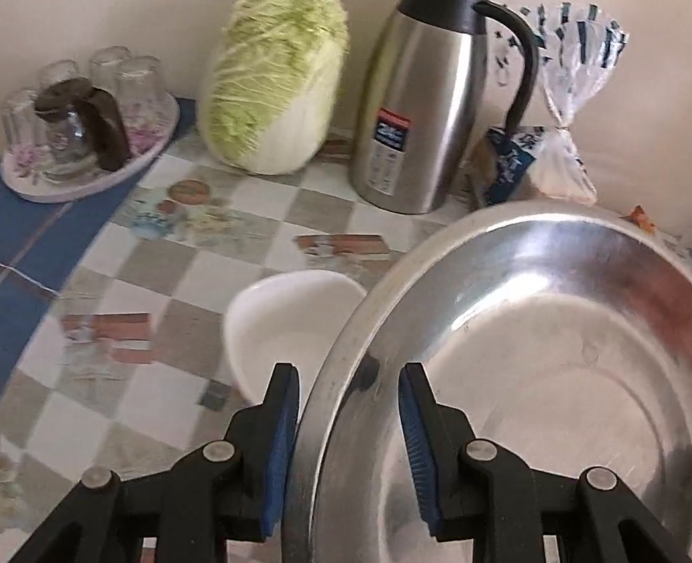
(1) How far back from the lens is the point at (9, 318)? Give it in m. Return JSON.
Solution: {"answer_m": 0.298}
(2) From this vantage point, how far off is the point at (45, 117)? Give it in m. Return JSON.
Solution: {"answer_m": 0.347}
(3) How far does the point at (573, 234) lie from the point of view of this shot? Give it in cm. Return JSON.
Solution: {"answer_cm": 15.0}
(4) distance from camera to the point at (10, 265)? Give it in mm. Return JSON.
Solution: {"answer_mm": 333}
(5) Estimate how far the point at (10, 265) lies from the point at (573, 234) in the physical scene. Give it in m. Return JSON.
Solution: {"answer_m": 0.497}
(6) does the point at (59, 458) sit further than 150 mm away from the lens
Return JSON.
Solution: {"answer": true}
